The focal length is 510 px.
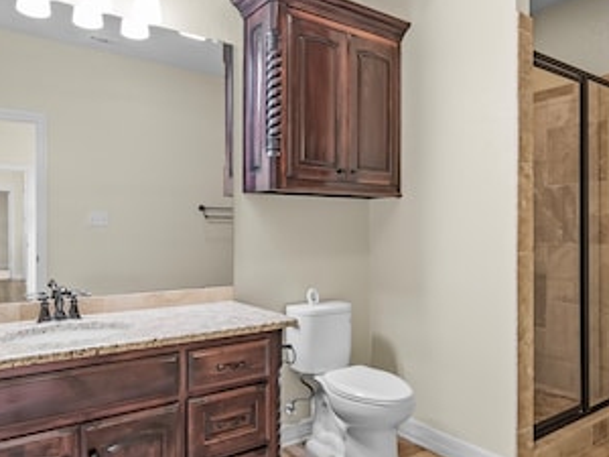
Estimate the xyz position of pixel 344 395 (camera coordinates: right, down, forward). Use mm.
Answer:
(175, 720, 2189)

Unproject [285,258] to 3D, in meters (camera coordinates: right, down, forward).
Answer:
(-0.10, 0.16, 2.65)

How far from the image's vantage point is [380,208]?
2.95 meters

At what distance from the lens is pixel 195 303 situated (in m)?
2.35

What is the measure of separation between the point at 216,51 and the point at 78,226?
3.37ft

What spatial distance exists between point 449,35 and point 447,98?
313 millimetres

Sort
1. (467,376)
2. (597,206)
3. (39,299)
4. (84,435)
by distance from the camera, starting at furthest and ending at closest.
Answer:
(597,206) → (467,376) → (39,299) → (84,435)

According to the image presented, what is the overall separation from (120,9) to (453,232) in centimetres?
183

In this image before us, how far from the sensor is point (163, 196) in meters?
2.29

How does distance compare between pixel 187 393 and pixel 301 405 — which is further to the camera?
pixel 301 405

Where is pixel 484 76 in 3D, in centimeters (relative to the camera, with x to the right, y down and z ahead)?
(85, -72, 236)

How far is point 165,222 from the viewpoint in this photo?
2.29 meters

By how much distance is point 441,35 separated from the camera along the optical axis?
101 inches

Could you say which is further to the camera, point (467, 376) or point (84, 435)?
point (467, 376)

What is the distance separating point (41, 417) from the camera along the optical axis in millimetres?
1505

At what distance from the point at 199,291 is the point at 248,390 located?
2.07ft

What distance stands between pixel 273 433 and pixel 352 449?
1.64 ft

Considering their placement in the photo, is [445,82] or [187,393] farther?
[445,82]

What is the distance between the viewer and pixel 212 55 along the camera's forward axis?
242cm

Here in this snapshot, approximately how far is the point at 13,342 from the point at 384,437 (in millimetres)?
1508

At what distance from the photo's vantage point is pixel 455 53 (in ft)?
8.21

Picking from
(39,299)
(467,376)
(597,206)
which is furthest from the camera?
(597,206)

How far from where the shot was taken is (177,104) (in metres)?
2.34
